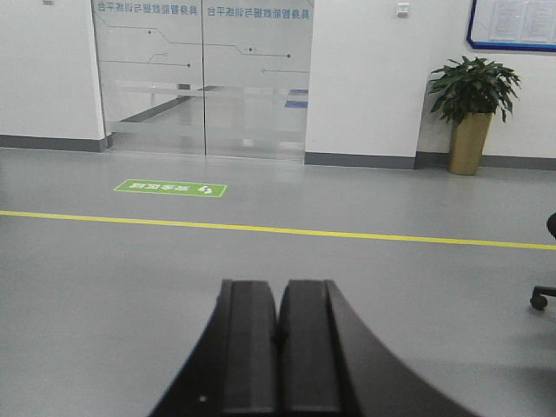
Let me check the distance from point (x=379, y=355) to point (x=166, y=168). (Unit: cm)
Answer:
approx. 350.9 cm
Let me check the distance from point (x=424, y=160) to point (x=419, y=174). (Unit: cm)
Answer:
approx. 33.8 cm
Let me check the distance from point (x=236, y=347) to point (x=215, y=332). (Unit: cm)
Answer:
approx. 0.7 cm
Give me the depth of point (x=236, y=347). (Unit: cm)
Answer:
approx. 9.6 cm
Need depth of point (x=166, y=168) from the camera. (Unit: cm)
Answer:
approx. 346.7 cm
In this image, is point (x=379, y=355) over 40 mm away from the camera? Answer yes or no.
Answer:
yes
